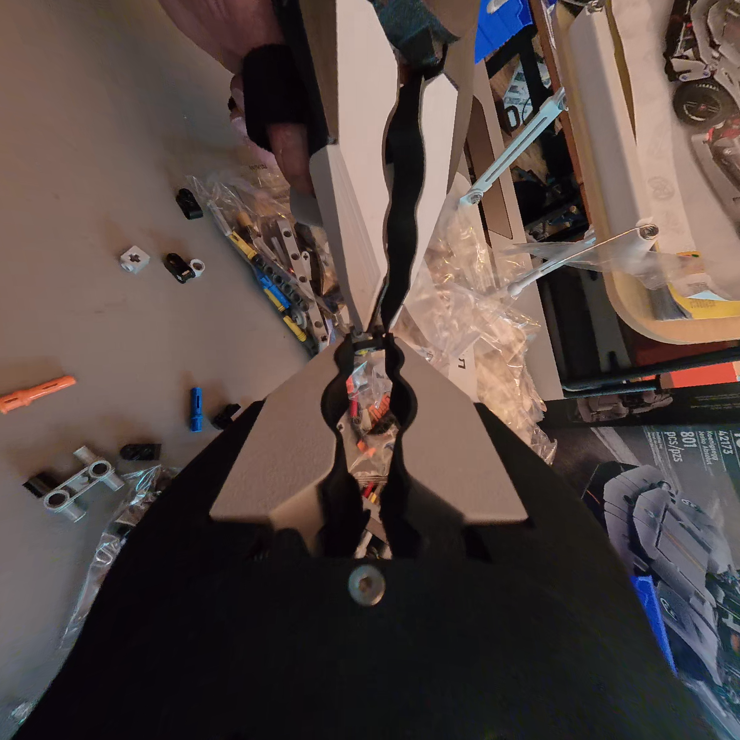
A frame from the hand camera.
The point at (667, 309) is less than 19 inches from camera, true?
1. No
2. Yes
2
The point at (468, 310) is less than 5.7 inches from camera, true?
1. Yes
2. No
2
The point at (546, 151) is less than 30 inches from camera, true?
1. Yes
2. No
2
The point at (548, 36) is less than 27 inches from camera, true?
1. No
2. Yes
1
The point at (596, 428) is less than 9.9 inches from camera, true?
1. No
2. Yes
1
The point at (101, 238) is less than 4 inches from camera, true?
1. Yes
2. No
2
